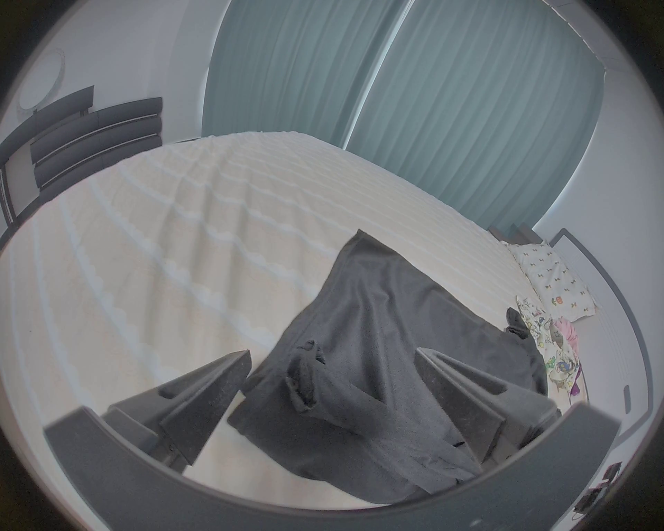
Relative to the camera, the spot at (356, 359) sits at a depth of 154 mm.
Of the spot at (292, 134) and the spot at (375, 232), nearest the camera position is the spot at (375, 232).
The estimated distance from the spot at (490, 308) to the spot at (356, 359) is 387 mm.
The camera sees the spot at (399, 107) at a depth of 947 mm.
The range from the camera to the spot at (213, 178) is 288 mm.
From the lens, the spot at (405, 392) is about 145 mm away.
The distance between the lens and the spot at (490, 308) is 325 mm.
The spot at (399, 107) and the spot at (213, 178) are 1339 mm apart.
